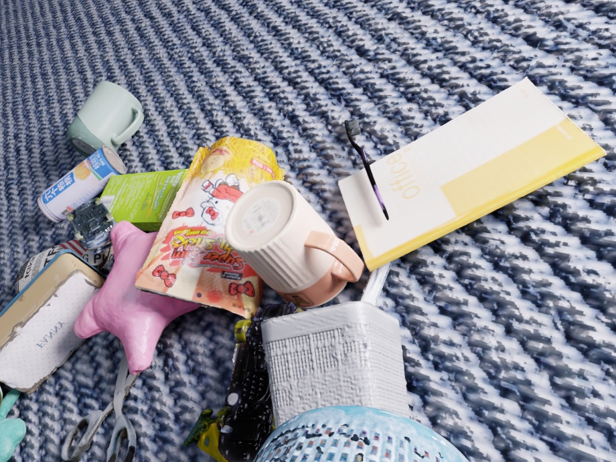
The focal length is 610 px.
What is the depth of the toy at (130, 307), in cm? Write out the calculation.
Opposite edges: (155, 232), (82, 337)
Real size ≈ 14.2 cm
Size in pixels = √((155 − 82)² + (337 − 232)²) = 128 px
Distance from the camera = focal length × real size ÷ size in pixels = 610 × 14.2 ÷ 128 = 67.7 cm
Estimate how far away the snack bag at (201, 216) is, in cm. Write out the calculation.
Opposite edges: (242, 137), (196, 303)
Real size ≈ 18.7 cm
Size in pixels = √((242 − 196)² + (303 − 137)²) = 172 px
Distance from the camera = focal length × real size ÷ size in pixels = 610 × 18.7 ÷ 172 = 66.3 cm
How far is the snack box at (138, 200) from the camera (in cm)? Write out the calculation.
Opposite edges: (100, 196), (175, 196)
Real size ≈ 10.2 cm
Size in pixels = 175 − 100 = 75 px
Distance from the camera = focal length × real size ÷ size in pixels = 610 × 10.2 ÷ 75 = 83.0 cm
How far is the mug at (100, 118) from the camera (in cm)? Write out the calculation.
Opposite edges: (126, 89), (83, 155)
Real size ≈ 12.3 cm
Size in pixels = √((126 − 83)² + (155 − 89)²) = 79 px
Distance from the camera = focal length × real size ÷ size in pixels = 610 × 12.3 ÷ 79 = 95.0 cm
